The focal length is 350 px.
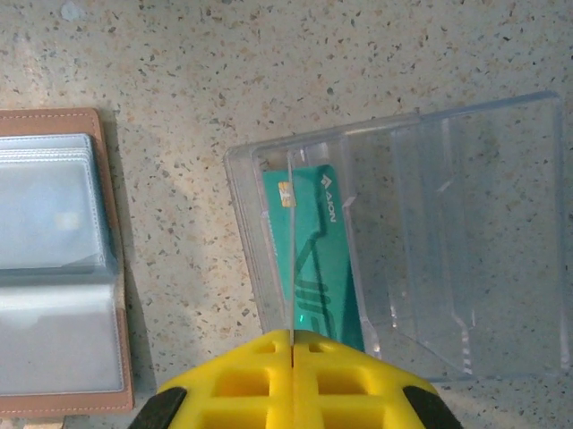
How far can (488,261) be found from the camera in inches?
7.30

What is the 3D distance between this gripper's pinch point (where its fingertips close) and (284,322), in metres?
0.10

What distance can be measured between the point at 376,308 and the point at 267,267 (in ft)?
0.21

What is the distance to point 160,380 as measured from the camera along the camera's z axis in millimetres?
197

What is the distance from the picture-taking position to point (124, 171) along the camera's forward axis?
173mm

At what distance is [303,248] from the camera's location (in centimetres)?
14.3

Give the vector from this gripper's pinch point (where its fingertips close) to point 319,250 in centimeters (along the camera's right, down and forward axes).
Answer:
(1.1, -2.2, 4.8)

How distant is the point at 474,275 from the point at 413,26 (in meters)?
0.13

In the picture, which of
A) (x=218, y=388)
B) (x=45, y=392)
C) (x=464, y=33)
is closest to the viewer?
(x=218, y=388)

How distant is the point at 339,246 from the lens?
0.449ft

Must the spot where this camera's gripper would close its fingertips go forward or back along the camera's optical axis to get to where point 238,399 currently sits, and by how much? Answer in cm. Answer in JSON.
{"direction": "back", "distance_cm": 3.4}

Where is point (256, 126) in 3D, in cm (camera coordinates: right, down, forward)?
(-1.5, -4.4, 17.0)

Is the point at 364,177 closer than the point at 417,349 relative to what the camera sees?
Yes

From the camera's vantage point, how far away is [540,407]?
20.5cm

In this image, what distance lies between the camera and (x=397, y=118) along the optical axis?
0.17 metres

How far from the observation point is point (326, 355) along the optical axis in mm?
75

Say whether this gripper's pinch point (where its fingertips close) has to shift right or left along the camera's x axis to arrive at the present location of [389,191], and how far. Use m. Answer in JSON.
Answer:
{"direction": "right", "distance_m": 0.050}

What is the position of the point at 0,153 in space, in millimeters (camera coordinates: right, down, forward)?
(-132, -30, 159)

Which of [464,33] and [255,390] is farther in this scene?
[464,33]

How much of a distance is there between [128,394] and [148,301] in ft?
0.17

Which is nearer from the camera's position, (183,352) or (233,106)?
(233,106)

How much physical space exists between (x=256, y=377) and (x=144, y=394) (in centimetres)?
16.5

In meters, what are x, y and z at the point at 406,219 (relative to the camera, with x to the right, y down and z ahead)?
(0.061, 0.001, 0.180)

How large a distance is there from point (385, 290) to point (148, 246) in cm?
12.7

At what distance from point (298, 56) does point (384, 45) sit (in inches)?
1.60

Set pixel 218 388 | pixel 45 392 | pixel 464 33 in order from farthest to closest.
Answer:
pixel 45 392, pixel 464 33, pixel 218 388

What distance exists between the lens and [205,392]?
6.1cm
